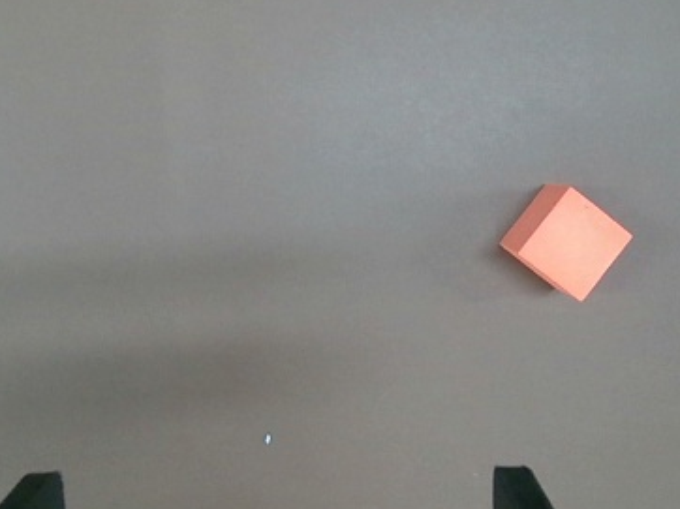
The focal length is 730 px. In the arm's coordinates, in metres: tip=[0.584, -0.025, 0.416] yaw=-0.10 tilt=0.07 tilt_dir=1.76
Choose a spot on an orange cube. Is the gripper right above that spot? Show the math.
Orange cube: at (562, 237)
Spot straight below the gripper: (319, 266)
Offset right in the image ≈ 0.175 m
Offset up in the image ≈ 0.027 m
Image right, in the arm's axes = (cos(yaw), sin(yaw)) = (cos(-0.10), sin(-0.10)) = (0.995, -0.100)
Image up, in the arm's axes = (-sin(yaw), cos(yaw)) = (0.100, 0.995)
Move = offset right × image right + offset up × image up = 0.175 × (0.995, -0.100) + 0.027 × (0.100, 0.995) = (0.177, 0.009) m
Goal = tip + move = (0.584, -0.025) + (0.177, 0.009) = (0.761, -0.016) m
Distance to move = √(0.177² + 0.009²) = 0.177 m
Lined up (within 0.02 m)? 0.177 ≥ 0.02, so no
